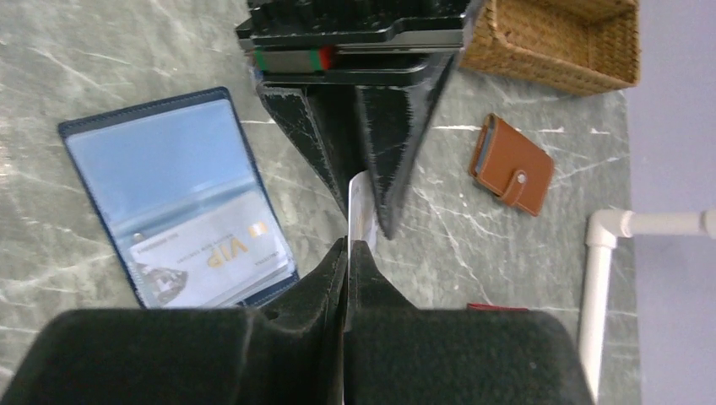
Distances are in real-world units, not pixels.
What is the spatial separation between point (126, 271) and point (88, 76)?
0.124 m

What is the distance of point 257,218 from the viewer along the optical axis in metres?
0.261

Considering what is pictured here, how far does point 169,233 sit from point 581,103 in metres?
0.504

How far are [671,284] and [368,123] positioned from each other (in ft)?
1.937

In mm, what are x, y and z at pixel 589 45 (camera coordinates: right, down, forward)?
(295, -204, 475)

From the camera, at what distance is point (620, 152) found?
1.730 feet

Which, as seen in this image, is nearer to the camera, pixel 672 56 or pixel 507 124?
pixel 507 124

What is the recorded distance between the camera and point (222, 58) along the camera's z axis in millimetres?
265

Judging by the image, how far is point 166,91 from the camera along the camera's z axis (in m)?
0.246

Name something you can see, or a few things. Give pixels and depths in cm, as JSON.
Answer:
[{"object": "VIP card", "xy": [207, 253], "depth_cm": 24.4}, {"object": "card holder", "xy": [160, 160], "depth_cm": 23.2}]

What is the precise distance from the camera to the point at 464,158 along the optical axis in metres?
0.379

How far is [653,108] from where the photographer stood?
0.508 meters

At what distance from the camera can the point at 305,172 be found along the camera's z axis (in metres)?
0.294

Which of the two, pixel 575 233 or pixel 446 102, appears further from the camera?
pixel 575 233

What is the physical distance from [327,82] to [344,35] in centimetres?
1.8

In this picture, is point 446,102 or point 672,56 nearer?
point 446,102

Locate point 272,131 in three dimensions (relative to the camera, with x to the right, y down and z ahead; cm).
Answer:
(-7.1, -5.3, 28.1)

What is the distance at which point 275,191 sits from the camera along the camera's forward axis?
0.282 meters
